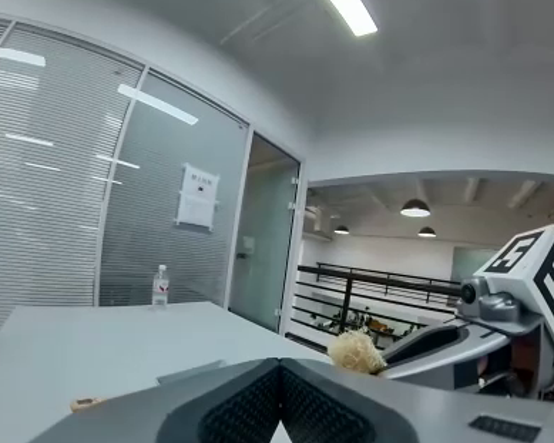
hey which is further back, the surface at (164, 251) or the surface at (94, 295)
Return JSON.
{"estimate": "surface at (164, 251)"}

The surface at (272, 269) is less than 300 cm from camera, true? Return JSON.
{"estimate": true}

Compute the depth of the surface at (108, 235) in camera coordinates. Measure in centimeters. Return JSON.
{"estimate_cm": 106}

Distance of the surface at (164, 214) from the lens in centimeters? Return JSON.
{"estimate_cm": 132}

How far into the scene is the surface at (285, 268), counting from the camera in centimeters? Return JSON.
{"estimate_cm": 224}

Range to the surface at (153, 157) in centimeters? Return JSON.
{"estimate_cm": 127}

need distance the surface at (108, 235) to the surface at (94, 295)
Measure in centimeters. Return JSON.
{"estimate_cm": 36}

